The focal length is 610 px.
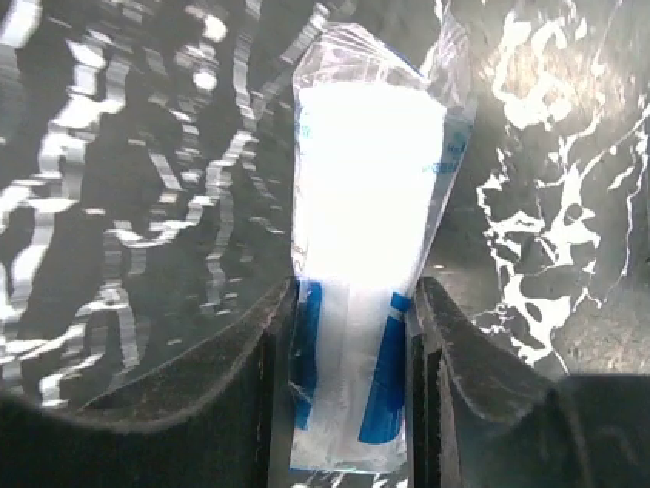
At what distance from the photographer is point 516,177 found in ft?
0.766

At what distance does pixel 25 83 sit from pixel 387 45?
0.552ft

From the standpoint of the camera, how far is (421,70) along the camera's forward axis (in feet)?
0.773

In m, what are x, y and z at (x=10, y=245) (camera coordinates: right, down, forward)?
(-0.150, 0.000, 0.306)

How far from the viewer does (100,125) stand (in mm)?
280

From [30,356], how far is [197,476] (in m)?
0.291

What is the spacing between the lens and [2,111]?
293 mm

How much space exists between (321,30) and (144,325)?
0.516 ft

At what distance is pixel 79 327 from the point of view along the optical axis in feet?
0.996

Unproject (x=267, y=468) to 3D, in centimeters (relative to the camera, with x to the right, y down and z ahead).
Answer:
(-0.8, 3.2, 9.0)

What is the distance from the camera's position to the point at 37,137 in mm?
290

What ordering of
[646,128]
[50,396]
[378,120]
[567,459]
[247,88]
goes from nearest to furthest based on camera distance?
[567,459] < [378,120] < [646,128] < [247,88] < [50,396]

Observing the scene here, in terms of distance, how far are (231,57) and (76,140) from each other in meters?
0.085

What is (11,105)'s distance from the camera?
29.1 cm

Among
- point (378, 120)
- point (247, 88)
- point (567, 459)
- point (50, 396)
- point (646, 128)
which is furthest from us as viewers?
point (50, 396)

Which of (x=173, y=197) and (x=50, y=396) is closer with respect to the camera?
(x=173, y=197)

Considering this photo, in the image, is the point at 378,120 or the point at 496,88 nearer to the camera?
the point at 378,120

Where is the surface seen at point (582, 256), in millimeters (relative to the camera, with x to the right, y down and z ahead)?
(102, 5, 232)

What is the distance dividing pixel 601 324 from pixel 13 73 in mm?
281

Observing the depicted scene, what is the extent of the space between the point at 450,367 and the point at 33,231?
267mm

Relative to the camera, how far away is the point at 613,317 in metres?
0.233

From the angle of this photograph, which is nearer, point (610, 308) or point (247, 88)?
point (610, 308)

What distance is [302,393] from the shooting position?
0.432 ft
